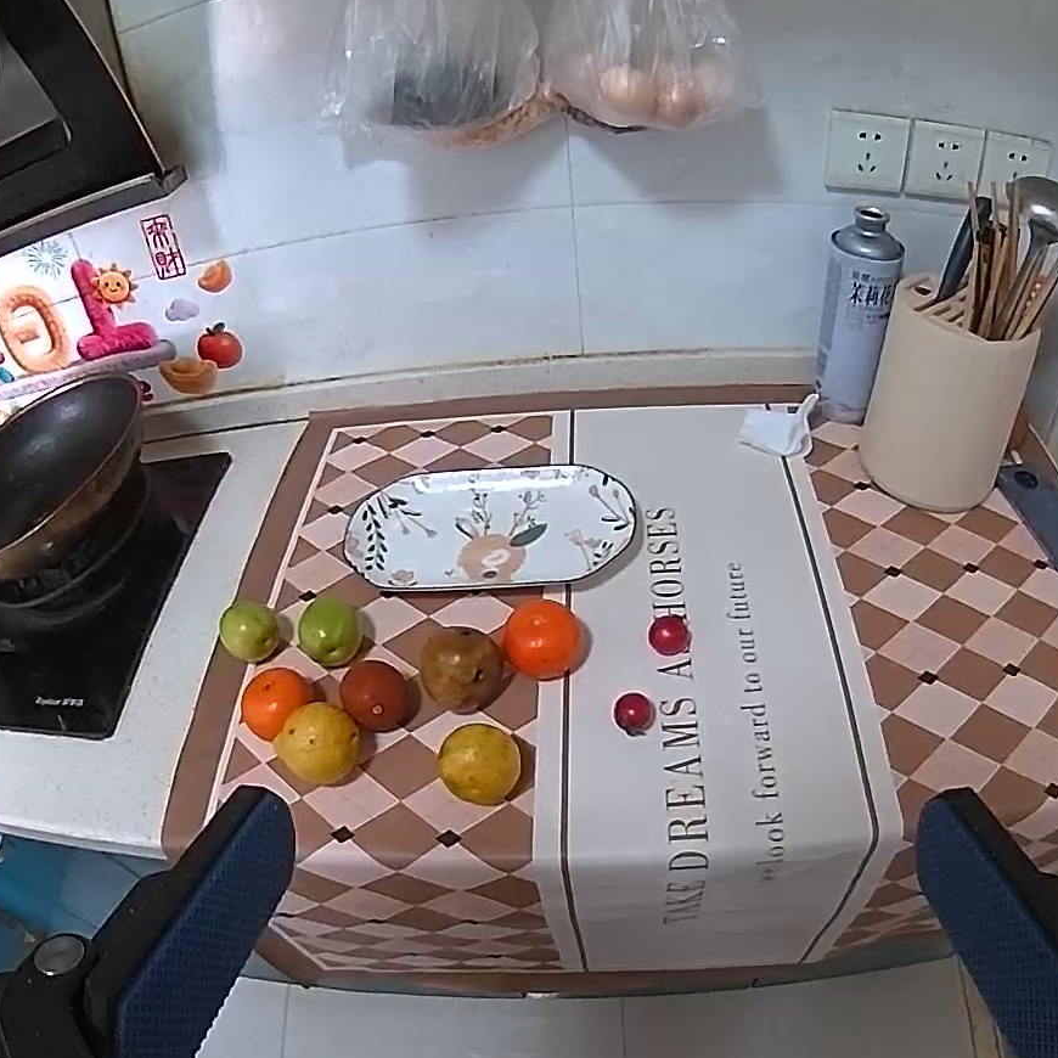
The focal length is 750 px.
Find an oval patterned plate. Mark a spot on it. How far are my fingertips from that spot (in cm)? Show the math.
Where the fingertips would meet: pixel (609, 784), depth ≈ 12.9 cm
Oval patterned plate: pixel (496, 528), depth ≈ 71.6 cm
Forward = object depth - fingertip depth = 71.6 - 12.9 = 58.7 cm
Right of the fingertips ≈ -10.3 cm
Down from the fingertips ≈ -8.4 cm
Distance = √(forward² + right² + down²) = √(58.7² + (-10.3)² + (-8.4)²) = 60.2 cm
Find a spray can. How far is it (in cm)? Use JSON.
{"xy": [867, 259], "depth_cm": 66.9}
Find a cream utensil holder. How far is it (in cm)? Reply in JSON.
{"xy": [949, 390], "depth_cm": 61.8}
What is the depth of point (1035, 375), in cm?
76.7
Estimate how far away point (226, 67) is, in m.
0.552
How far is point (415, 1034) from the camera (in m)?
1.061
